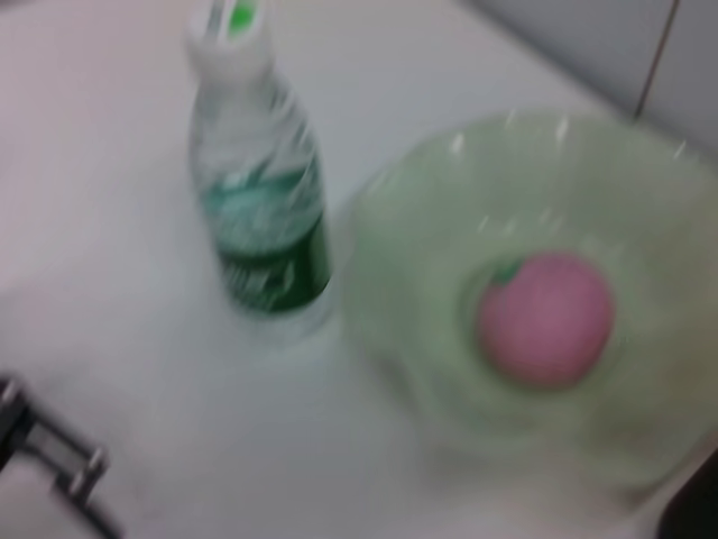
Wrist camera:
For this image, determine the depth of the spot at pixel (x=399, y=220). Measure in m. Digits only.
0.383
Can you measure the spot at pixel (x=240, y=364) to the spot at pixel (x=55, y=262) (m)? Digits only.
0.143
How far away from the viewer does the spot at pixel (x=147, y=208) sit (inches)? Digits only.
17.5
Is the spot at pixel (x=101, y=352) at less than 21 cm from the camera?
no
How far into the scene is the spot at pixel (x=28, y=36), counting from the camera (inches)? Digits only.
22.3
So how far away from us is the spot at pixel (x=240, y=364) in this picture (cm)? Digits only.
37.3
